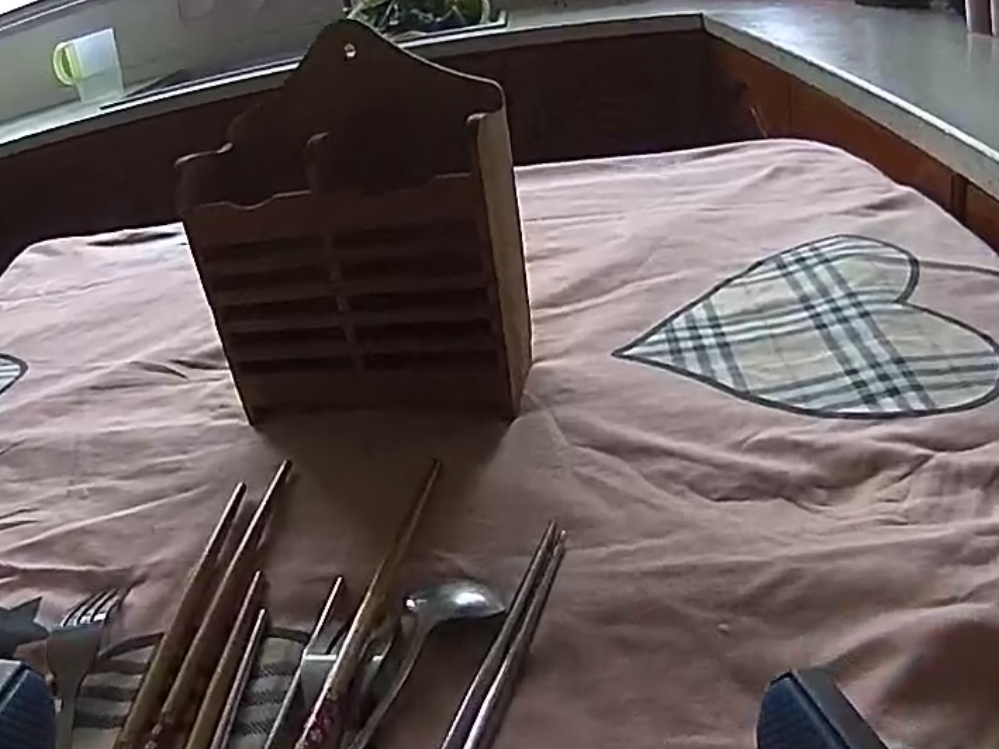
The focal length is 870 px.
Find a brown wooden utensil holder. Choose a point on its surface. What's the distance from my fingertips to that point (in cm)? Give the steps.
Where the fingertips would meet: at (409, 660), depth ≈ 12.9 cm
Brown wooden utensil holder: at (356, 245), depth ≈ 37.7 cm
Ahead = object depth - fingertip depth = 37.7 - 12.9 = 24.8 cm
Right of the fingertips ≈ -2.1 cm
Down from the fingertips ≈ -11.4 cm
Distance = √(ahead² + right² + down²) = √(24.8² + (-2.1)² + (-11.4)²) = 27.4 cm
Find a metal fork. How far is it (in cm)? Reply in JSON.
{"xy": [75, 639], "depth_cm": 30.9}
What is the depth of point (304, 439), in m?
0.412
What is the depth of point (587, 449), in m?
0.365
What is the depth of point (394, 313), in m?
0.391
